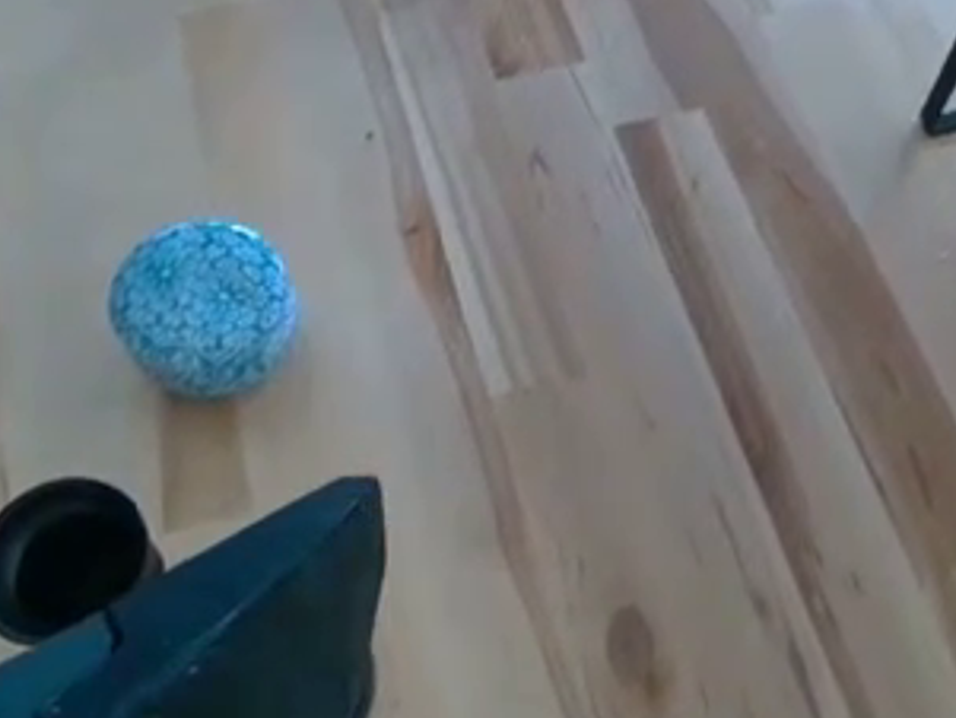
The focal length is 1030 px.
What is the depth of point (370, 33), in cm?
47.8
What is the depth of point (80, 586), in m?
0.20
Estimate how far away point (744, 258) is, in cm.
43.9
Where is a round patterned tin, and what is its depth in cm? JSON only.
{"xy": [201, 303], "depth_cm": 36.3}
